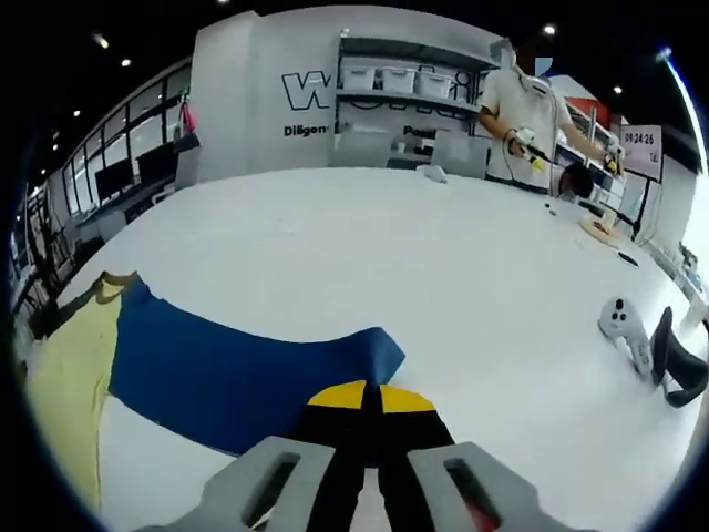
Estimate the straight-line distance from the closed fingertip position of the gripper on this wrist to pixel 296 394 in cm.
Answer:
5.9

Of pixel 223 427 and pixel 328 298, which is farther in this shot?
pixel 328 298

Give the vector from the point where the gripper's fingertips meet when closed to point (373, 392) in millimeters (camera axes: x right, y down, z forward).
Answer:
(-9, 1, -24)

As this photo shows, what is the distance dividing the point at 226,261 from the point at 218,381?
0.707 ft

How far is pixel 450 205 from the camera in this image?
52.5 cm

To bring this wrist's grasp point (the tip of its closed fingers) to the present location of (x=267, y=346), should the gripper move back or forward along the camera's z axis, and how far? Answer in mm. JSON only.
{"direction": "forward", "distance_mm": 38}

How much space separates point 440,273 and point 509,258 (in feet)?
0.475

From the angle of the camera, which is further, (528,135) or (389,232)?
(528,135)

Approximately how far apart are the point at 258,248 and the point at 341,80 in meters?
1.928

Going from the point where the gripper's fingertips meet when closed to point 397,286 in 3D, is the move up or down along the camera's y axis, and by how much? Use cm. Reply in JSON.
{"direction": "up", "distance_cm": 4.5}

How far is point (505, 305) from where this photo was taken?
243 mm

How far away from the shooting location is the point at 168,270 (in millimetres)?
274

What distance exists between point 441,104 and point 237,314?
2.401 metres

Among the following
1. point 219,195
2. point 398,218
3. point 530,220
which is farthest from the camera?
point 219,195

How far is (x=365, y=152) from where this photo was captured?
162.4cm

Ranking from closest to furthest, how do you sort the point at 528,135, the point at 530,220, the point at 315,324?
the point at 315,324
the point at 530,220
the point at 528,135

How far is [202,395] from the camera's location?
124 millimetres

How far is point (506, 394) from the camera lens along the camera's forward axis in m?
0.153

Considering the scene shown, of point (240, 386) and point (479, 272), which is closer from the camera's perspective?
point (240, 386)

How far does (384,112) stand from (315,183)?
204.8 centimetres

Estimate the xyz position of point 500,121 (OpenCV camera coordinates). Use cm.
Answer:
(64.2, -76.1, 81.6)

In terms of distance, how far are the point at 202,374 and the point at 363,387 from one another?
138 millimetres

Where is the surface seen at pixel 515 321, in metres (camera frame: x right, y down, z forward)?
(0.164, 0.049, 0.221)

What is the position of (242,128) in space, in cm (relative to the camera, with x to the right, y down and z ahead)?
(-135.2, -160.5, 186.0)

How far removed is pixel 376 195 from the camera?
1.787ft

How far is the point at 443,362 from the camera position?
184 mm

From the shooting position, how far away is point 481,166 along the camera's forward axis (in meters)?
1.776
